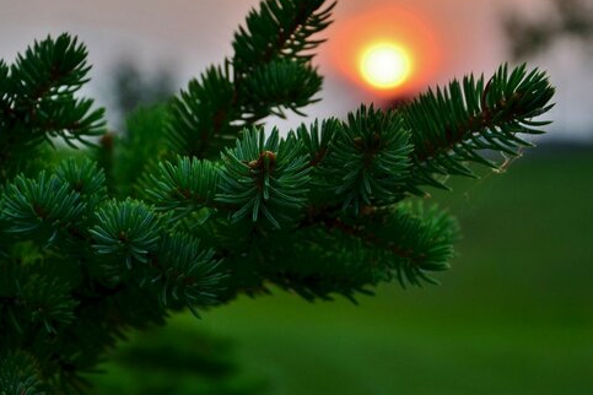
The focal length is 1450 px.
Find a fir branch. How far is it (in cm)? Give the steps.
Location: (474, 122)
Opposite edges: (411, 152), (549, 85)
Size in the image = sqrt((549 - 411)^2 + (152 - 85)^2) = 153 px
Real size: about 7.0 cm
Depth = focal length * real size / size in the image = 1450 * 7.0 / 153 = 66.3 cm
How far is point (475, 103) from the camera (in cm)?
65.8
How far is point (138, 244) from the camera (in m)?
0.648
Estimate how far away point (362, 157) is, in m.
0.641
